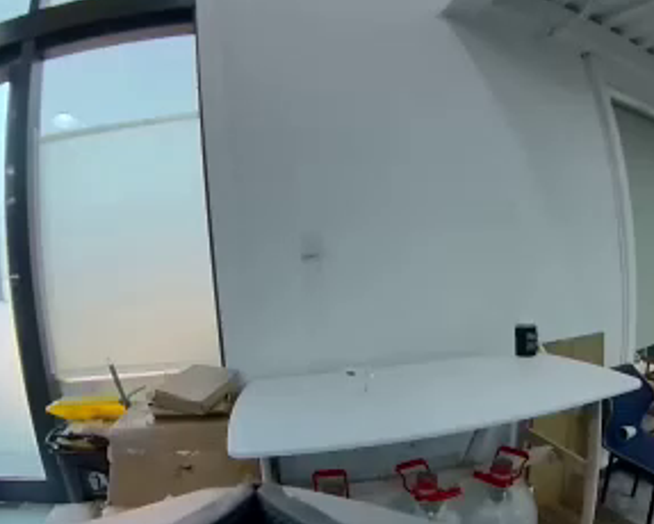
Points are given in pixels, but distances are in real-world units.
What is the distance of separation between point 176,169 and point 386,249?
38.68 inches

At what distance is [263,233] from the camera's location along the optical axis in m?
1.241

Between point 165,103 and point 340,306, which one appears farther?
point 165,103

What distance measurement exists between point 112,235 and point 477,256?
1611 millimetres

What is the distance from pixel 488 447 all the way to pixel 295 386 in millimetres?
697

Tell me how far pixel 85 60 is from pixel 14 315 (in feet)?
4.387

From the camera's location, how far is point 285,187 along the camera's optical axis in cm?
127.6

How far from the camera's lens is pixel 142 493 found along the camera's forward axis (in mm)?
745

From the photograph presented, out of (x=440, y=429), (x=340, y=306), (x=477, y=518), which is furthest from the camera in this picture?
(x=340, y=306)

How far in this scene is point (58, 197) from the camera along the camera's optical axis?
1323 mm

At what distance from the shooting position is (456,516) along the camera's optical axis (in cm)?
76.9

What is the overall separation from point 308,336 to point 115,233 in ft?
3.233

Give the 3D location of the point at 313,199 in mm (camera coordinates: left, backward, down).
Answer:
(48, -1301, -236)

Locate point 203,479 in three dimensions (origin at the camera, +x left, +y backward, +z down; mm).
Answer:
(335, -807, 616)

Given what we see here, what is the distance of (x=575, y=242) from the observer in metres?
1.657

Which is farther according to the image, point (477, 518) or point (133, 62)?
point (133, 62)

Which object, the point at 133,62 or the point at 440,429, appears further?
the point at 133,62

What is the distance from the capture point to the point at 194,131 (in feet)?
4.900

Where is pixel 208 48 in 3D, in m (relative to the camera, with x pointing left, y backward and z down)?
(0.437, -1.240, -0.869)

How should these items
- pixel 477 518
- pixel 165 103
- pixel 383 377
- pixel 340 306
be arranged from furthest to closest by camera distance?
pixel 165 103 > pixel 340 306 > pixel 383 377 > pixel 477 518

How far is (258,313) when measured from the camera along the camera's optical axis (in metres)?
1.214

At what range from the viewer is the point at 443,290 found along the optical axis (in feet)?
4.659

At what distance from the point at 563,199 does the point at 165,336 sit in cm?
205.1
